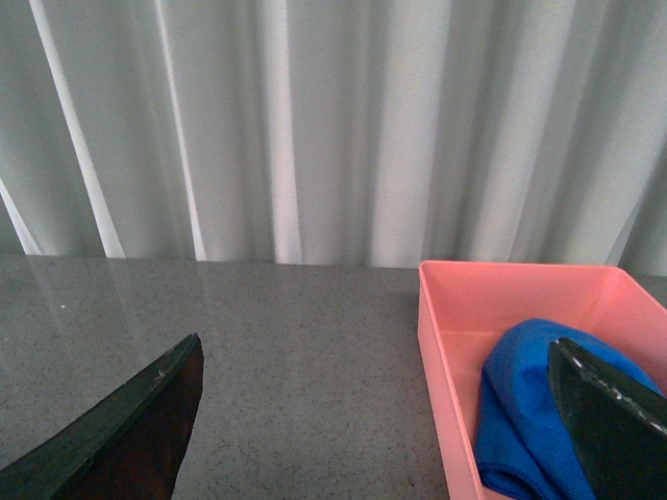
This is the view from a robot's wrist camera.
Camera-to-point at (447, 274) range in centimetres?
around 50.6 cm

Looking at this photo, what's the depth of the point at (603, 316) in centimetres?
around 51.5 cm

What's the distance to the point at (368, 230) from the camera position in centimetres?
around 69.6 cm

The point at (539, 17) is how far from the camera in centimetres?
around 50.1 cm

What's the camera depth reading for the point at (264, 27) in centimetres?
around 53.8 cm

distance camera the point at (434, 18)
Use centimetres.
around 50.5 cm

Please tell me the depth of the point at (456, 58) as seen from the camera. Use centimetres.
around 55.1 cm

